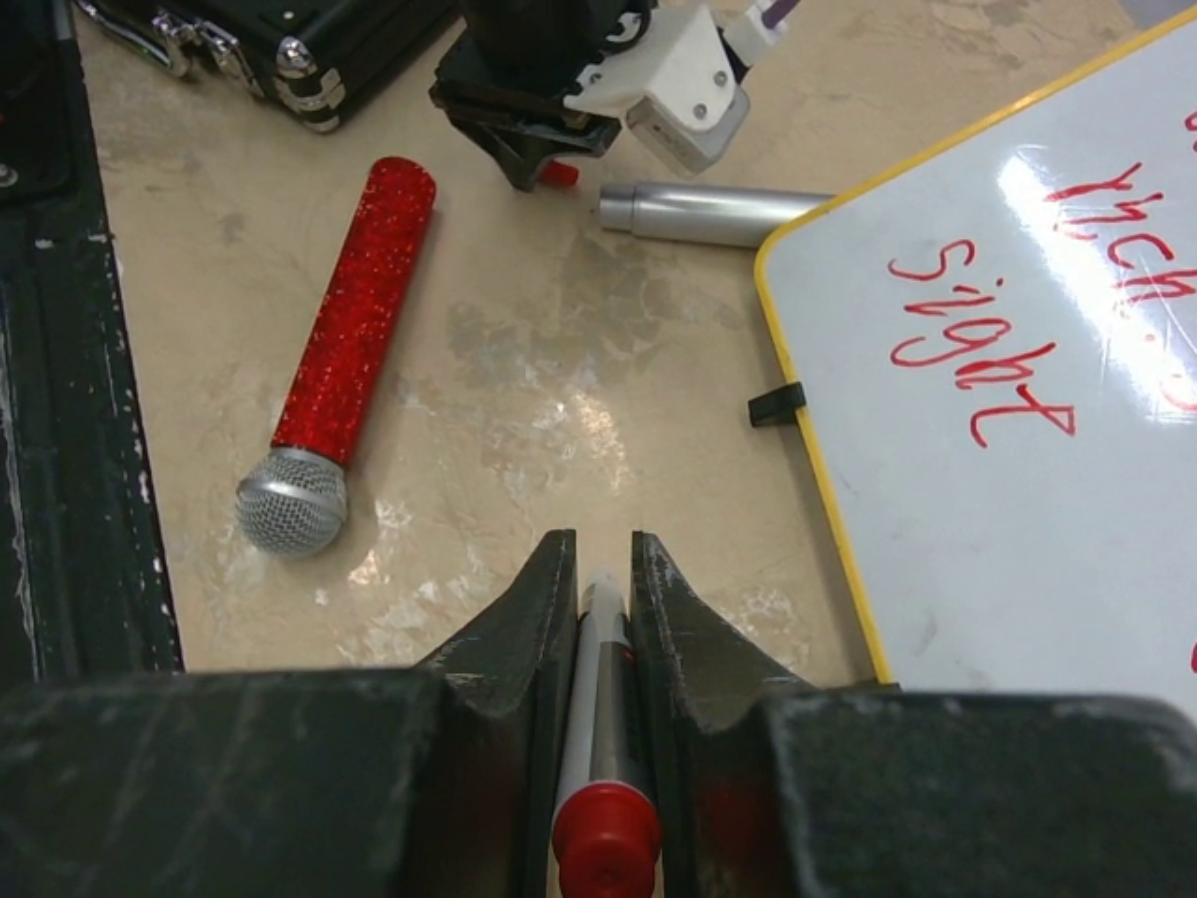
From the camera's spot, on which side of the writing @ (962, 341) should I tell someone to look for the silver pen-like tube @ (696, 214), right or left?
[A] right
[B] left

B

Suppose the writing and the silver pen-like tube swapped spots. In the image, which side of the writing would the silver pen-like tube then be on: right or left?
[A] left
[B] right

B

